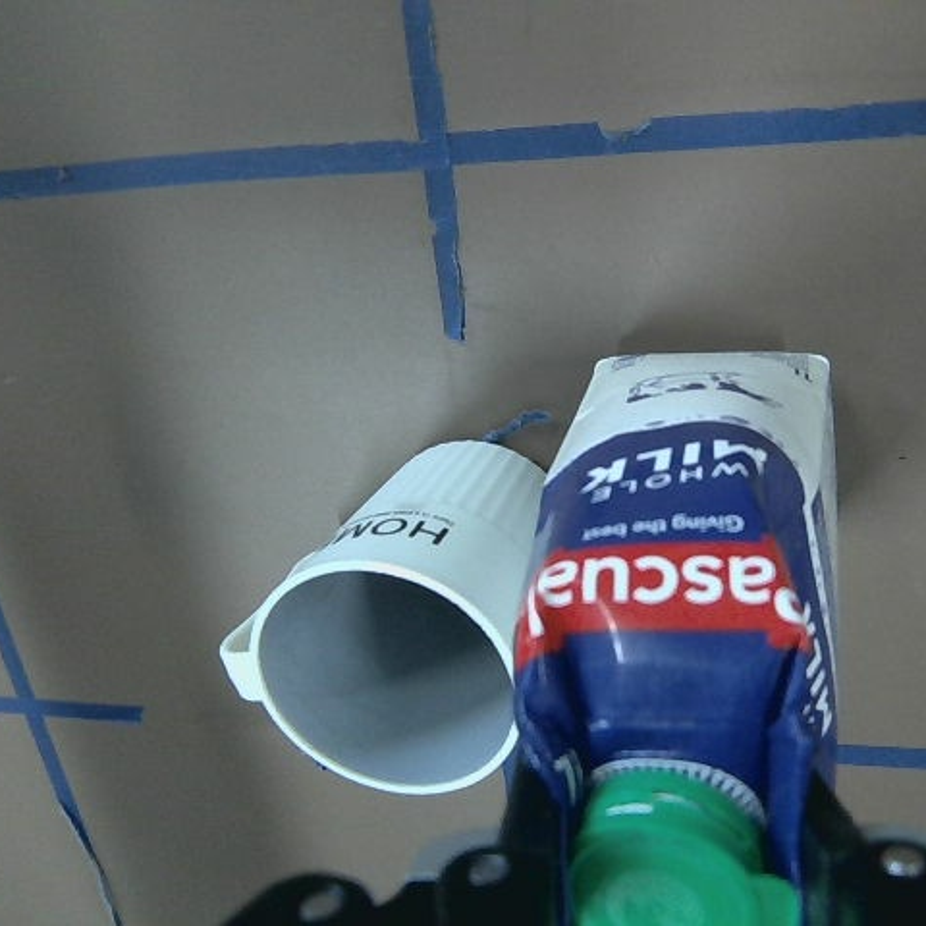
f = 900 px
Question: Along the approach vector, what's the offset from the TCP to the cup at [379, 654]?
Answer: 15.4 cm

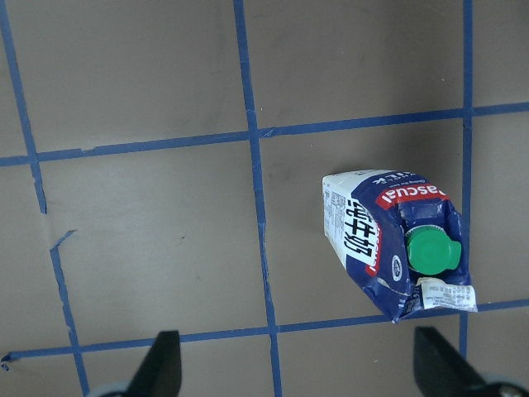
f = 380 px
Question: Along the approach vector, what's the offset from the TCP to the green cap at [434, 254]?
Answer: 9.6 cm

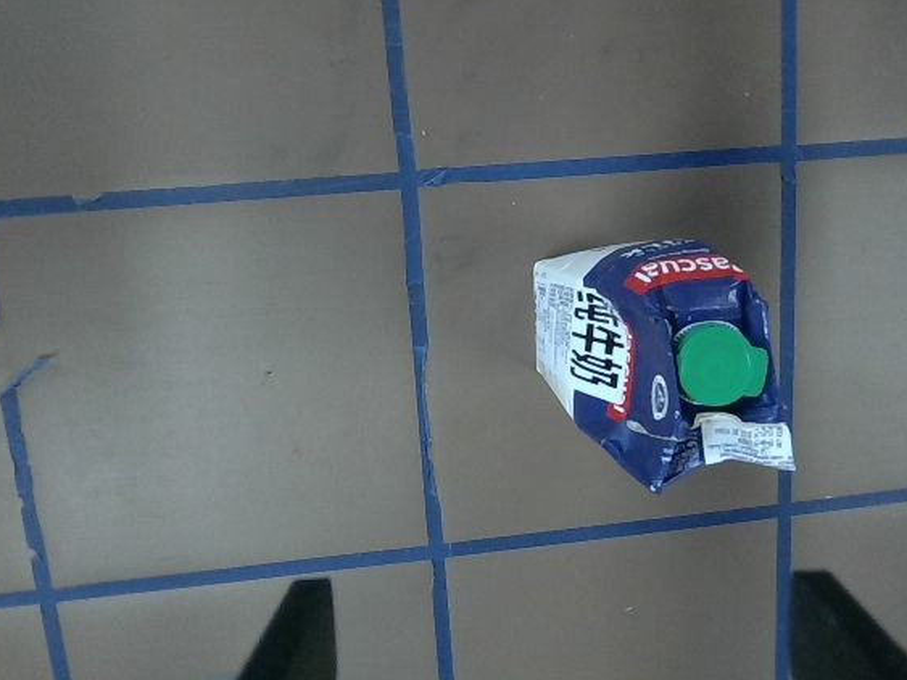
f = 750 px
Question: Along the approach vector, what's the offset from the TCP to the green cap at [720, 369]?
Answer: 12.8 cm

